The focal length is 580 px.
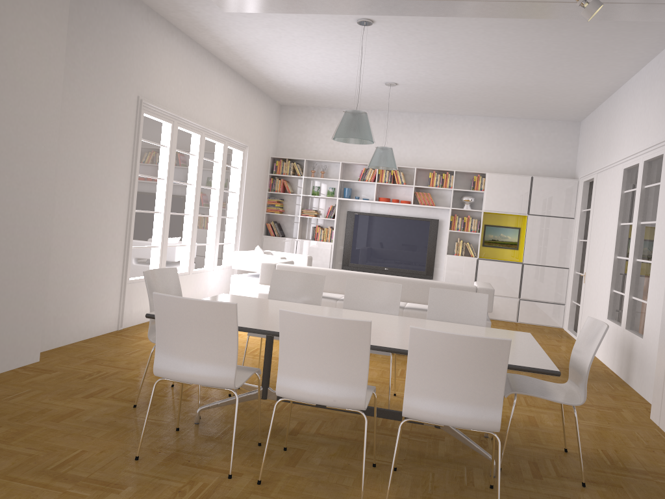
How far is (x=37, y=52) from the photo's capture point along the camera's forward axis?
4.42 m

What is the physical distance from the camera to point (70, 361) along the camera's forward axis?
4.87 meters

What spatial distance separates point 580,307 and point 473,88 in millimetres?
3566

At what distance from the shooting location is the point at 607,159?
25.6 ft

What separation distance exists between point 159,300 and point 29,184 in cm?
216

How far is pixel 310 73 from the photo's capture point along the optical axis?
8.37 metres

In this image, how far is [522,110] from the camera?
30.9 feet

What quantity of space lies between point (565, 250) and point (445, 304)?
5655 mm

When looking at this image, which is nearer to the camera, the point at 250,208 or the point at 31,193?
the point at 31,193

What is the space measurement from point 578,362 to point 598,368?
3.41 metres

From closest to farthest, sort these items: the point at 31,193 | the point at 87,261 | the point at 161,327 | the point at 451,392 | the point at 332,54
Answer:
the point at 451,392 < the point at 161,327 < the point at 31,193 < the point at 87,261 < the point at 332,54

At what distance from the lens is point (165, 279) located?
425 cm

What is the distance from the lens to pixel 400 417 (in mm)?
3794

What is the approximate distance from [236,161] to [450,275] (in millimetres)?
4086

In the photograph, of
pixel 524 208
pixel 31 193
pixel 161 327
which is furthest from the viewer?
pixel 524 208

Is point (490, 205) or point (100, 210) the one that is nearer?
point (100, 210)

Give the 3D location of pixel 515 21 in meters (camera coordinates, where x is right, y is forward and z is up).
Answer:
(1.78, 5.59, 2.10)

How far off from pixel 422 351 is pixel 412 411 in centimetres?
32

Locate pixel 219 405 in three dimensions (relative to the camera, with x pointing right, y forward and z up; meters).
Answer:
(-0.75, 3.81, -1.11)

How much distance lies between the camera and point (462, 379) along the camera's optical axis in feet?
9.07

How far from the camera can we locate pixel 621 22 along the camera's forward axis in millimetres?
5369

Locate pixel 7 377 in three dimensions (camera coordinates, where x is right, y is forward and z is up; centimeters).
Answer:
(-243, 430, -104)

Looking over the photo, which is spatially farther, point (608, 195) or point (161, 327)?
point (608, 195)
